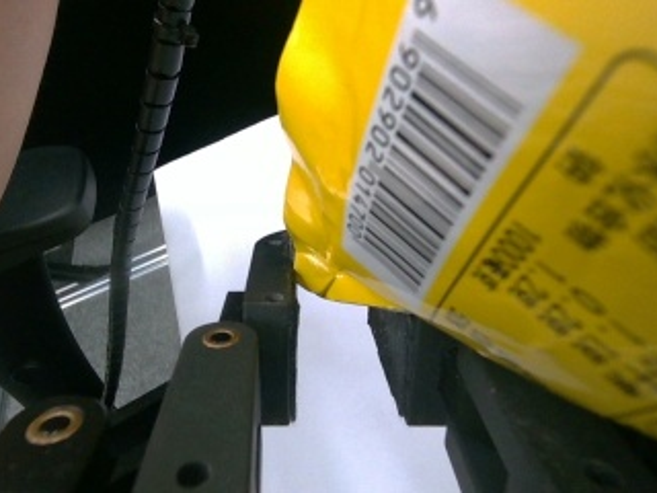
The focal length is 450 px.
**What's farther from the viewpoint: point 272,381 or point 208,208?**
point 208,208

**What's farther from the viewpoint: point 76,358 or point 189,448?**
point 76,358

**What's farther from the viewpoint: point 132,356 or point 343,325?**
point 132,356

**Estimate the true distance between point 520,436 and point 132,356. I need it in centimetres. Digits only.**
112.2

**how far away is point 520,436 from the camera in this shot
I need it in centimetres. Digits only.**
5.5

